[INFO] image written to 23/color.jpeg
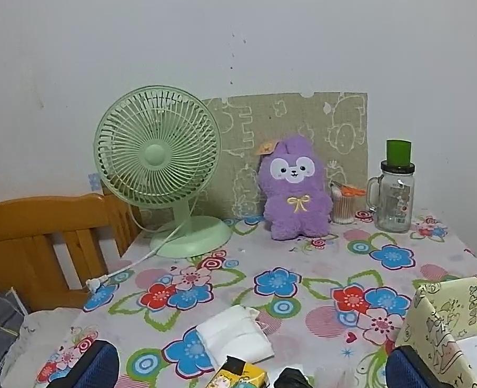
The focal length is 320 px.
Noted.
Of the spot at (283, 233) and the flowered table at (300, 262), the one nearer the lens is the flowered table at (300, 262).
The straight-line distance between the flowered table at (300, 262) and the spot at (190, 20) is 56 cm.
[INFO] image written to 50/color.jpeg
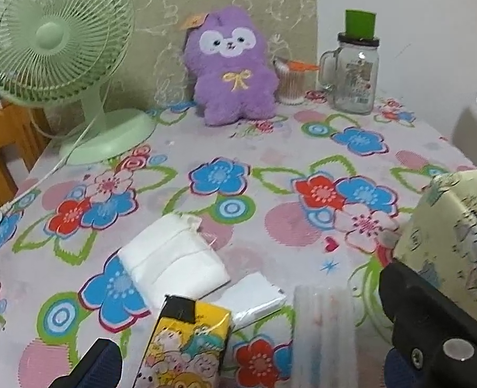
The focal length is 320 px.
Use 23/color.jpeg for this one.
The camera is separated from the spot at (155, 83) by 70 cm.
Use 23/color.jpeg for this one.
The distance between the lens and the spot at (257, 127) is 72 cm.
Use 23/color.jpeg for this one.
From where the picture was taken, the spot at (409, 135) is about 69 cm away.
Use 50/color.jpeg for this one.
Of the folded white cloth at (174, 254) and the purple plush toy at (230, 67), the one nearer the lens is the folded white cloth.
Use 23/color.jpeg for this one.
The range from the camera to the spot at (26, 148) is 75 cm.
